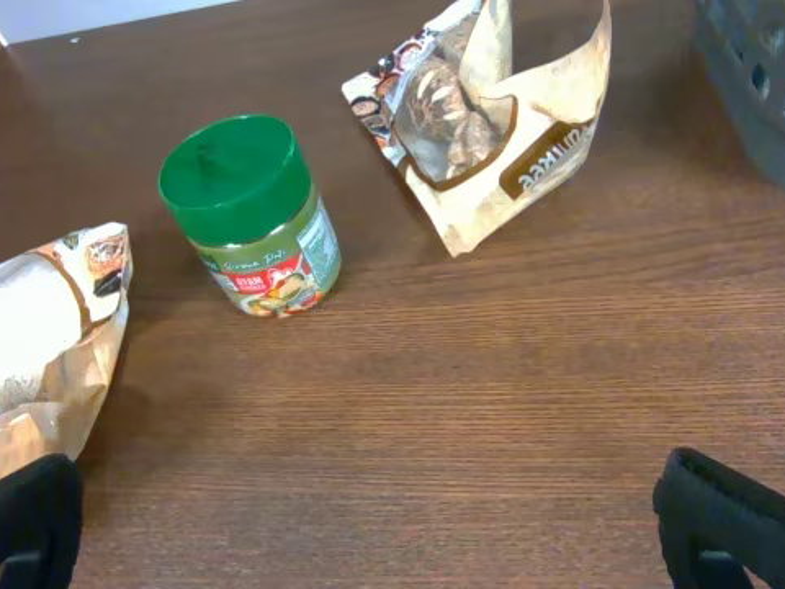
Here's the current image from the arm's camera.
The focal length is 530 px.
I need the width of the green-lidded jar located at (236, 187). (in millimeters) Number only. 60
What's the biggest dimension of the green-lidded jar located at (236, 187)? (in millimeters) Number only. 101
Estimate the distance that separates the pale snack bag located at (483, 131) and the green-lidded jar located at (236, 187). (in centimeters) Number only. 14
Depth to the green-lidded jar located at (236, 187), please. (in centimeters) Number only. 23
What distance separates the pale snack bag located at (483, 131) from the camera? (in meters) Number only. 0.29
